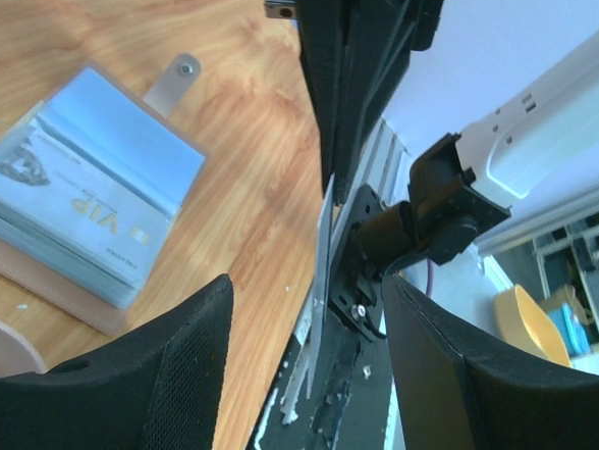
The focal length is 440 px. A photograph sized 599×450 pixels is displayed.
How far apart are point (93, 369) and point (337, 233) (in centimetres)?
38.6

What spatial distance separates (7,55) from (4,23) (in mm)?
25

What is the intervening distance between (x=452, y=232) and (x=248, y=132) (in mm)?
203

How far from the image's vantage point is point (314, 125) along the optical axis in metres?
0.514

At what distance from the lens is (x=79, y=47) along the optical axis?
306 mm

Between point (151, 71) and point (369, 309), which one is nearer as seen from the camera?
point (151, 71)

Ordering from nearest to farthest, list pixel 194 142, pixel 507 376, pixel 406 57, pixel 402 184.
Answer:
1. pixel 507 376
2. pixel 406 57
3. pixel 194 142
4. pixel 402 184

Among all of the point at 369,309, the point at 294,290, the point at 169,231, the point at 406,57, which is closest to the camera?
the point at 406,57

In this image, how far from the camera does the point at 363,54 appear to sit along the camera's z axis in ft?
0.498

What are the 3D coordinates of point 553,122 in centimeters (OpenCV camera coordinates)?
(17.8, -7.1, 30.1)

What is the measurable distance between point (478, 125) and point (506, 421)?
0.342 metres

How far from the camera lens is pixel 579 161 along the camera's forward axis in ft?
2.109

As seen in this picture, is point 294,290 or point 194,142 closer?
point 194,142

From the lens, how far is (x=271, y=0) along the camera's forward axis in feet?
0.657

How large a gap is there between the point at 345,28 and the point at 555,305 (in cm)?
437.8

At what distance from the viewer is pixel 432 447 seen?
90 millimetres

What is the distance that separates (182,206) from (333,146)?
0.172m

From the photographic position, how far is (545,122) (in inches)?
11.98

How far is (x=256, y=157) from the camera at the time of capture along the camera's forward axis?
40.1cm

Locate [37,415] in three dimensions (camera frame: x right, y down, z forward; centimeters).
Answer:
(-2.9, 2.1, 4.9)

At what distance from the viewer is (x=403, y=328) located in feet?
0.386

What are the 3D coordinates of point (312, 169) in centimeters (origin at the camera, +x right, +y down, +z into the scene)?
(1.4, -5.8, 46.5)

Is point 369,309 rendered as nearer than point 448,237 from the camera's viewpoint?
No
